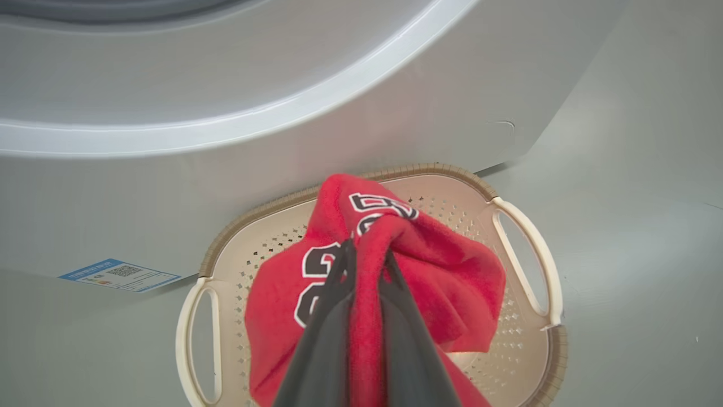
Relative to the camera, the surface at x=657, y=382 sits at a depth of 370 millimeters.
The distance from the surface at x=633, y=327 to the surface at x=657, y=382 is 81 millimeters.
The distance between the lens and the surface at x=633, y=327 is 401 millimeters.
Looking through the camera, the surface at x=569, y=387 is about 359 millimeters away.
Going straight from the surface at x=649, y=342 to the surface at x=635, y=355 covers 36 millimeters.
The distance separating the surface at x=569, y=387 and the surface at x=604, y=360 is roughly 75 millimeters.
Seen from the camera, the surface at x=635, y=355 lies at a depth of 384 millimeters.
